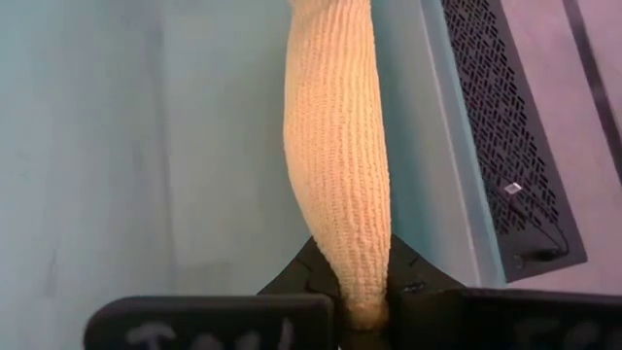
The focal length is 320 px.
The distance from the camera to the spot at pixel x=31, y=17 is 14.6 cm.
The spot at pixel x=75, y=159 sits 13.6 cm from the camera.
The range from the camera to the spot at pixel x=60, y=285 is 12.5 cm.
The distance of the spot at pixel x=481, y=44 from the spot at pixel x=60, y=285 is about 55.7 cm.
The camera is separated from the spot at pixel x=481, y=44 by 47.3 cm.
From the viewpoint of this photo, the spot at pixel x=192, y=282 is 13.5 cm away.
